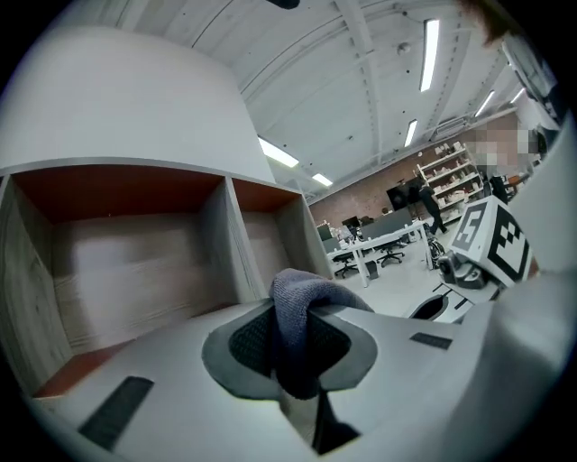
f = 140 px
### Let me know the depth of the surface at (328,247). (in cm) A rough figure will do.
245

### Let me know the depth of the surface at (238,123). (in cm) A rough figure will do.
52

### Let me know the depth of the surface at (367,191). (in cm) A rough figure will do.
402

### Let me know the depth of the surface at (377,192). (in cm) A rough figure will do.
388

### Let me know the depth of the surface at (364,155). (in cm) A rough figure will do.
315

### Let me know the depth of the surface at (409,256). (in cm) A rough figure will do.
226

